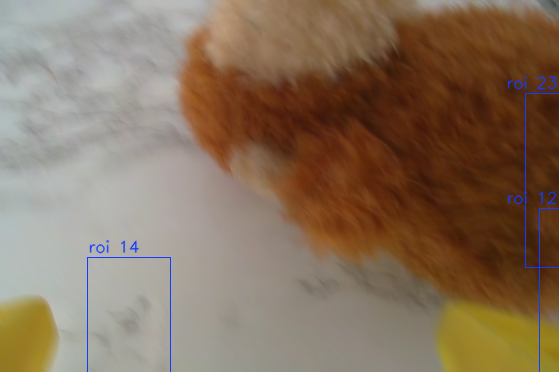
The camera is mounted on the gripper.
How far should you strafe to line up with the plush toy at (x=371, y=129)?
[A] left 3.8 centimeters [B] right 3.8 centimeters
B

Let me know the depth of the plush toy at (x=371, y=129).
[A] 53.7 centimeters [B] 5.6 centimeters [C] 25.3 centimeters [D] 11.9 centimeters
D

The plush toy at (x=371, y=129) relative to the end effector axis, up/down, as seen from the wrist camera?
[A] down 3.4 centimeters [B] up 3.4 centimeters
B

